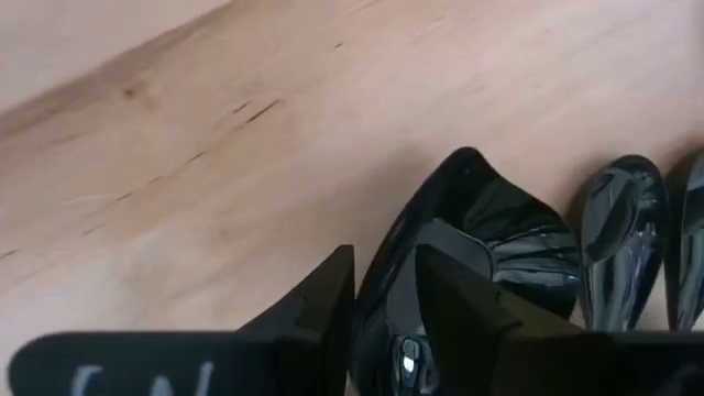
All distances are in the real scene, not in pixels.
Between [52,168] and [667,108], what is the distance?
235 mm

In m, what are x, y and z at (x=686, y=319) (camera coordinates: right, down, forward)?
(0.146, 0.052, 0.155)

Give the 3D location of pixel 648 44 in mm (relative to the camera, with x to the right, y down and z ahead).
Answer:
(123, -66, 147)

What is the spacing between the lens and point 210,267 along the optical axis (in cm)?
11.9

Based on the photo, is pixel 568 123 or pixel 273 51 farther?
pixel 568 123

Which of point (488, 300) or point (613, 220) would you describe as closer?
point (488, 300)

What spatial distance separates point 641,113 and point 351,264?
0.151 metres

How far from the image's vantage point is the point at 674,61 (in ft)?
0.500

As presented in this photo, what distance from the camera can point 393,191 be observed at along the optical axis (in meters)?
0.131

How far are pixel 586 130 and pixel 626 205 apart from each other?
3.6cm

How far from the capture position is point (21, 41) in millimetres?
94

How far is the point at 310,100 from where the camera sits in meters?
0.116

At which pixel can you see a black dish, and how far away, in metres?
(517, 238), 0.112 metres

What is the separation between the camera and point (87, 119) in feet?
0.332

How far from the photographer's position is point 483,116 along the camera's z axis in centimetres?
13.4

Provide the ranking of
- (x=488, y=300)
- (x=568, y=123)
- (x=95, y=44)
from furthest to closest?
1. (x=568, y=123)
2. (x=95, y=44)
3. (x=488, y=300)

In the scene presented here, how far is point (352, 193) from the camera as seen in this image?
127 mm

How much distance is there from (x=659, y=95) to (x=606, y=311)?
0.097 meters
